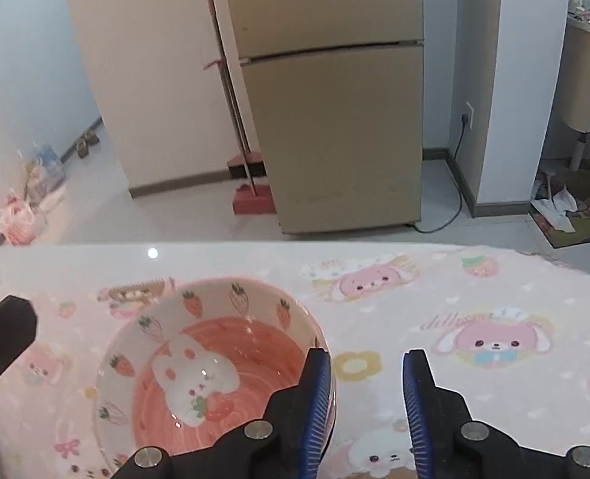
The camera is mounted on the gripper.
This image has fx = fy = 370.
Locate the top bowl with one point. (205, 370)
